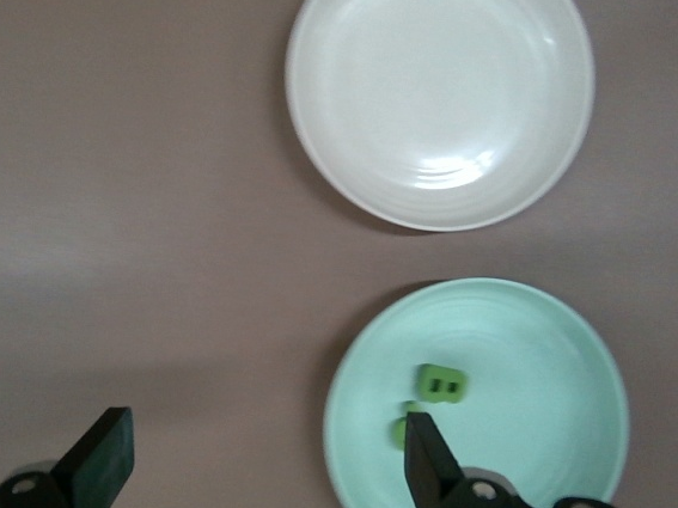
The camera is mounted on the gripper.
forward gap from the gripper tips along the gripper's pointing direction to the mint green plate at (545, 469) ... 14.8 cm
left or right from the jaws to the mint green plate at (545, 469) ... right
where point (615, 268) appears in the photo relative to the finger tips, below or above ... above
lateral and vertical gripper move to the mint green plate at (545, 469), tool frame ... right 18.2 cm; down 9.8 cm
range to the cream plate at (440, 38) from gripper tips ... 28.5 cm
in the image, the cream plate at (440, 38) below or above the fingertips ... above
